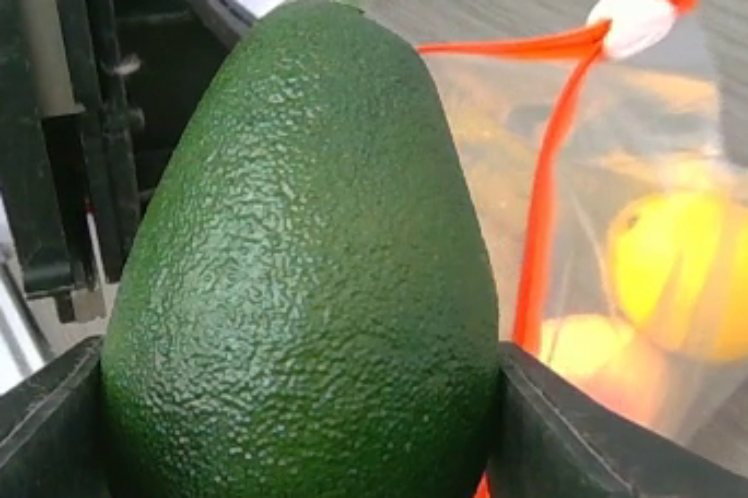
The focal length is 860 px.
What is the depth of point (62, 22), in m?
0.155
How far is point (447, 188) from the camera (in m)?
0.126
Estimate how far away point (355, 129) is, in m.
0.121
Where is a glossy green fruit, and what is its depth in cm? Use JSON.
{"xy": [300, 359], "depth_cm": 11.2}
